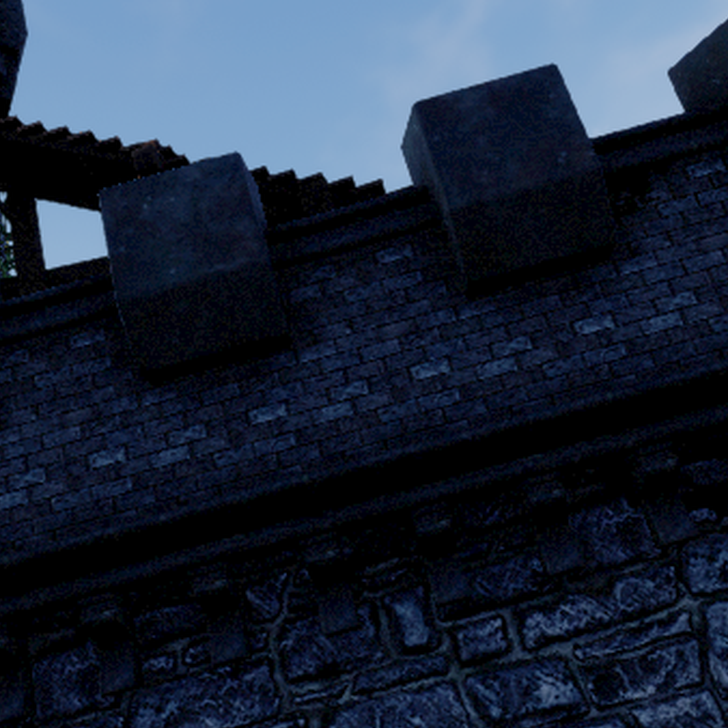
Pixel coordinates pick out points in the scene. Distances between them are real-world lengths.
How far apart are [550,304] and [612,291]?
566mm

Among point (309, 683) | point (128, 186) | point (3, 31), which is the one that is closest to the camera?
point (309, 683)

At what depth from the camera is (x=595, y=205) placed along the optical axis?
620cm

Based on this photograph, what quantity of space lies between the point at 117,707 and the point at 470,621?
321 centimetres

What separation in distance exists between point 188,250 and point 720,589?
5473 millimetres

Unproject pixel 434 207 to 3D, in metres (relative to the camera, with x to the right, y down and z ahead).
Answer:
(0.66, -1.45, 6.78)

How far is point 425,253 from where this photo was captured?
6619 mm

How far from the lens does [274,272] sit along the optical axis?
262 inches

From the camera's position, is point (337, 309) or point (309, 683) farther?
point (337, 309)

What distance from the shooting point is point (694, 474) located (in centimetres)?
616

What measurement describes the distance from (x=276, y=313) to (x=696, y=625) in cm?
449

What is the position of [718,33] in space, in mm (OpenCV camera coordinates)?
(3342, -3074, 6963)

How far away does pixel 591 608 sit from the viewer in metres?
5.79

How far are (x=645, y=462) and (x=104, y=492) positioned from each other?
472cm

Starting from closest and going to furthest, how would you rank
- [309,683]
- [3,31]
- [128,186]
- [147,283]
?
[309,683] → [147,283] → [128,186] → [3,31]

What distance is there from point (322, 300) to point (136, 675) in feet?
12.3

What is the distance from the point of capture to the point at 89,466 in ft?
20.0

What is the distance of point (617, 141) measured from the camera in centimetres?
694

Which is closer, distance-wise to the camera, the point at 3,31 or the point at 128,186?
the point at 128,186

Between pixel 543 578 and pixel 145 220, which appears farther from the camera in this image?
pixel 145 220

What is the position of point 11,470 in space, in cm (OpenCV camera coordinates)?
(-318, 98, 612)

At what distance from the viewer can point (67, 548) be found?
5766mm

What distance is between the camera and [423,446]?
586 cm
